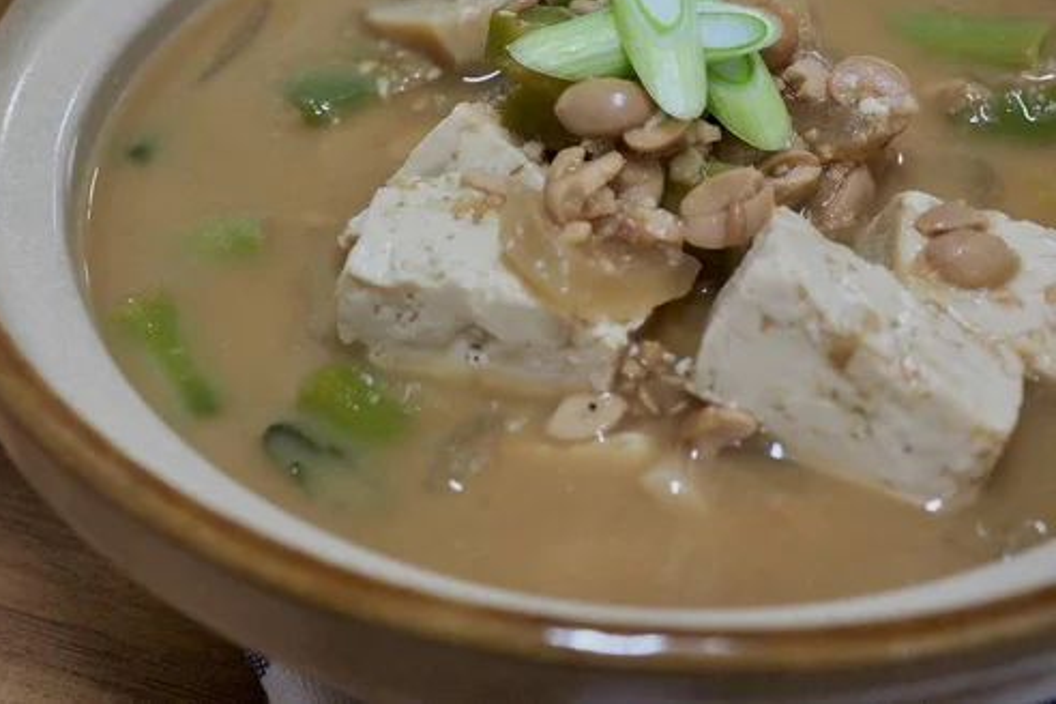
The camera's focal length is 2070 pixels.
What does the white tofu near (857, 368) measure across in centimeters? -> 2.5cm
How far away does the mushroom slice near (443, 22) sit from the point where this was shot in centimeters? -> 31.6cm
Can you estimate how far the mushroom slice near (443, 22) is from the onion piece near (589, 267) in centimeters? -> 6.6cm
